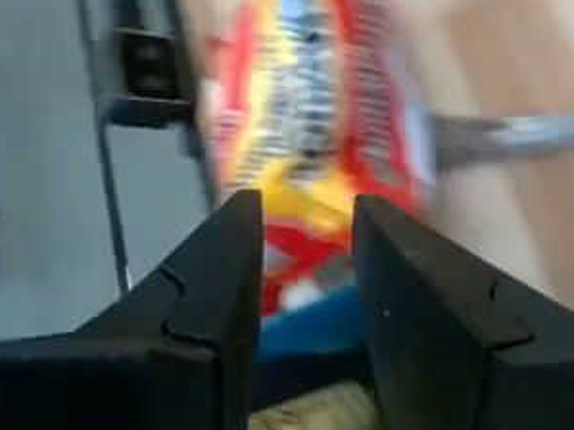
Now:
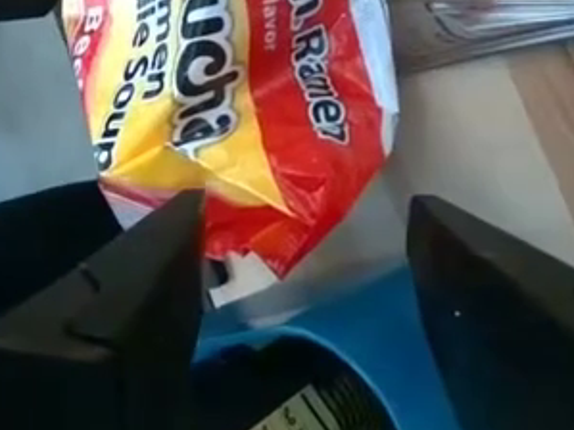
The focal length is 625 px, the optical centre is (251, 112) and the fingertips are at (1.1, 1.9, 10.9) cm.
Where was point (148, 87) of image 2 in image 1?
[276, 151]
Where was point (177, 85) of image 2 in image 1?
[297, 149]
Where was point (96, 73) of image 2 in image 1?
[235, 147]
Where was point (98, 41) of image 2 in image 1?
[238, 128]
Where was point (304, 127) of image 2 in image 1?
[375, 179]
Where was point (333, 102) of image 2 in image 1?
[392, 173]
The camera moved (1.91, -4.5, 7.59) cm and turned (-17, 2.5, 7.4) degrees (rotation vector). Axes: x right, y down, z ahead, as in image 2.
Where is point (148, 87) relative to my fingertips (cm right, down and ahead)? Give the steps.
Match in image 1: (276, 151)
Lens distortion: small
Corrected for the turn = (276, 151) rotated by (17, -2.5, -7.4) degrees = (242, -39)
Disparity in y = -39 − 87 = -126 px
Pixels from centre = -39 − 112 = -151 px
Depth = (focal length × move down − pixels from centre × move ahead) / disparity = (625 × (-4.5) − (-151) × 7.59) / (-126) = (-2812.5 − (-1146.09)) / (-126) = -1666.41 / (-126) = 13.2 cm
Right of the camera = (x − centre x) × depth / focal length = (148 − 251) × 13.2 / 625 = -2.2 cm
Down from the camera = (y − centre y) × depth / focal length = (87 − 112) × 13.2 / 625 = -0.5 cm
From the fingertips = (right, down, depth) − fingertips = (-2.2, -0.5, 13.2) − (1.1, 1.9, 10.9) = (-3.3, -2.4, 2.3) cm
Is that point where the fingertips would close? no
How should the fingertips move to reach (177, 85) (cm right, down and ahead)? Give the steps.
Match in image 1: (297, 149)
Lens distortion: small
Corrected for the turn = (297, 149) rotated by (17, -2.5, -7.4) degrees = (263, -43)
Disparity in y = -43 − 85 = -128 px
Pixels from centre = -43 − 112 = -155 px
Depth = (focal length × move down − pixels from centre × move ahead) / disparity = (625 × (-4.5) − (-155) × 7.59) / (-128) = (-2812.5 − (-1176.45)) / (-128) = -1636.05 / (-128) = 12.8 cm
Right of the camera = (x − centre x) × depth / focal length = (177 − 251) × 12.8 / 625 = -1.5 cm
Down from the camera = (y − centre y) × depth / focal length = (85 − 112) × 12.8 / 625 = -0.6 cm
From the fingertips = (right, down, depth) − fingertips = (-1.5, -0.6, 12.8) − (1.1, 1.9, 10.9) = (-2.6, -2.5, 1.9) cm
Is that point where the fingertips would close? no
